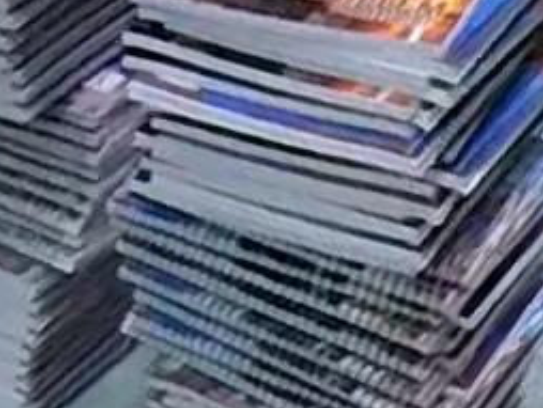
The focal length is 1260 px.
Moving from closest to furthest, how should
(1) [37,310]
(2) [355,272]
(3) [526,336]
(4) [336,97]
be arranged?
(4) [336,97] → (2) [355,272] → (3) [526,336] → (1) [37,310]

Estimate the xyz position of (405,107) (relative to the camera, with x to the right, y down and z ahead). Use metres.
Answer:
(0.058, -0.042, 0.546)

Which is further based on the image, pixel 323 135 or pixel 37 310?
pixel 37 310

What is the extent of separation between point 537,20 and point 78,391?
1.341 feet

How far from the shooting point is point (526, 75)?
63.4 centimetres

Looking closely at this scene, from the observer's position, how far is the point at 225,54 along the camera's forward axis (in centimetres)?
58.6

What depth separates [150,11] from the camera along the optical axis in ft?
1.93

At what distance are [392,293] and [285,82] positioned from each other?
11.9 centimetres

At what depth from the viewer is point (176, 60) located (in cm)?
59.6

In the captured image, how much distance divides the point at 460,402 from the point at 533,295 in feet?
0.31

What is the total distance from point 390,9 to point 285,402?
22.9 centimetres

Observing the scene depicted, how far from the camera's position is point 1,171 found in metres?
0.79

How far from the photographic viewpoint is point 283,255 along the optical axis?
65.5 cm

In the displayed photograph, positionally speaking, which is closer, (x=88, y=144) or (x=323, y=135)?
(x=323, y=135)

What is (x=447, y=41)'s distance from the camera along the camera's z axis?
542 mm

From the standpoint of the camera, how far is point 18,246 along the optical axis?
0.80 meters

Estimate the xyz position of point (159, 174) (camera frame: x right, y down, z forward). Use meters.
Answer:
(-0.057, -0.015, 0.649)

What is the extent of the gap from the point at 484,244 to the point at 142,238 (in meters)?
0.21

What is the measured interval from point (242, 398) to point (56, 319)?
15.7 cm

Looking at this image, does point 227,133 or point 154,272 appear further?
point 154,272

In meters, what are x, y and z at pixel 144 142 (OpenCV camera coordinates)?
(-0.063, -0.031, 0.635)

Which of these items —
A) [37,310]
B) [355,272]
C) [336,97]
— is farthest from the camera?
[37,310]

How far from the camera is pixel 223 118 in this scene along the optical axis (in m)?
0.61
